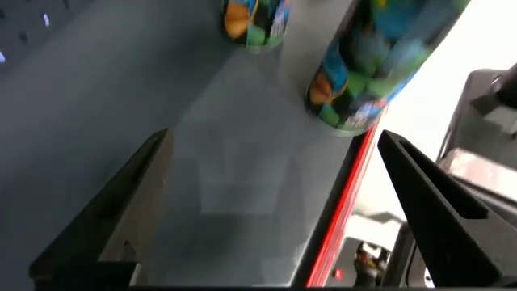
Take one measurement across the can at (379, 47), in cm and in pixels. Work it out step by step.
Real size ≈ 5.4 cm
Endpoints: (343, 21), (413, 73)
Size in the image = √((413 − 343)² + (73 − 21)²) = 87 px
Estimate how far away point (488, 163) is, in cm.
40.6
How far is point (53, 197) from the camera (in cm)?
17.9
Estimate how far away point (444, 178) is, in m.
0.095
